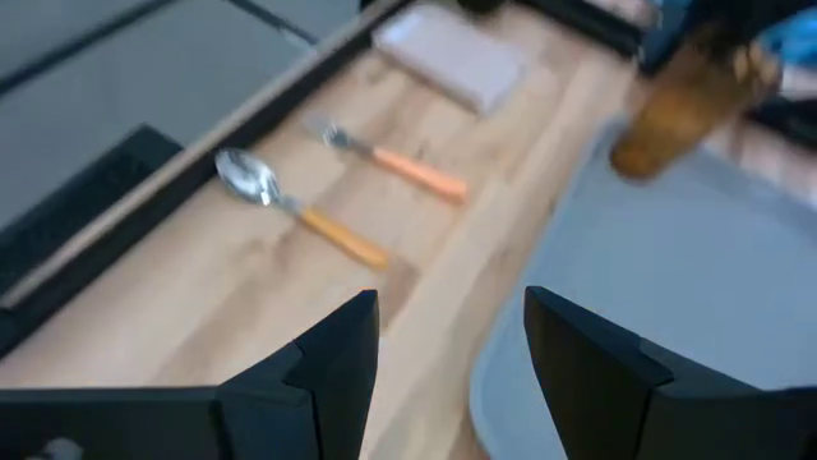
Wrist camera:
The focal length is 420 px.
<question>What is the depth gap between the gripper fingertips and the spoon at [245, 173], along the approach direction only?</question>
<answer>305 mm</answer>
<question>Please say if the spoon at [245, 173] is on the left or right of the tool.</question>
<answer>left</answer>
